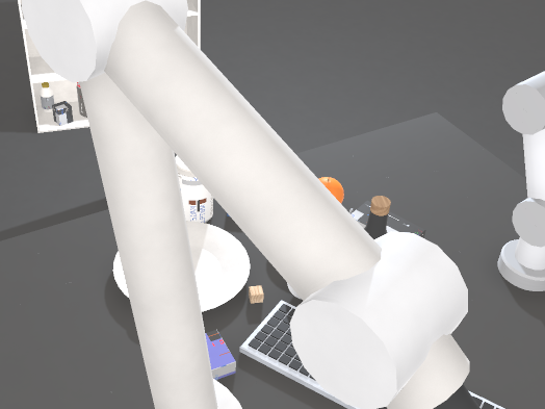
**Question:** Which is closest to the camera between the surface at <32, 348> and the surface at <191, 190>? Answer in a sentence.
**Answer:** Depth-wise, of the surface at <32, 348> and the surface at <191, 190>, the nearer is the surface at <32, 348>.

**Question:** Quick check: how far is the surface at <531, 228> from the surface at <381, 347> in metres? A rough figure will do. Answer in a sentence.
**Answer:** The estimated distance from the surface at <381, 347> to the surface at <531, 228> is 0.9 meters.

**Question:** What's the difference between how far the surface at <192, 223> is and how far the surface at <381, 347> is from the camera in metres? A rough figure will do. Answer in a sentence.
**Answer:** The surface at <192, 223> is farther from the camera than the surface at <381, 347> by 0.9 meters.

